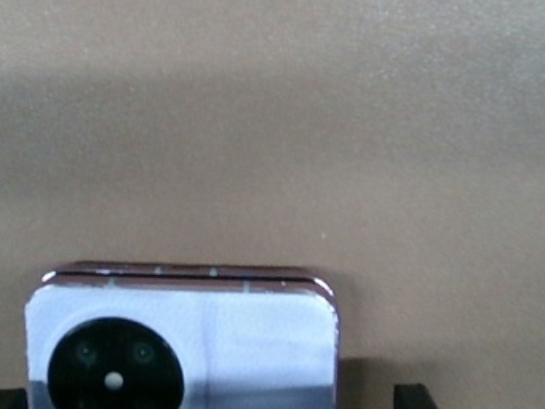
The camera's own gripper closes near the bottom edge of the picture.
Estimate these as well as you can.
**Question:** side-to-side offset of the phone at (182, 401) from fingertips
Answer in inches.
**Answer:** Left by 0.2 in.

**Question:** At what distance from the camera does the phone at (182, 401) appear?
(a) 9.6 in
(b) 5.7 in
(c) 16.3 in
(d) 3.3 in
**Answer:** (b) 5.7 in

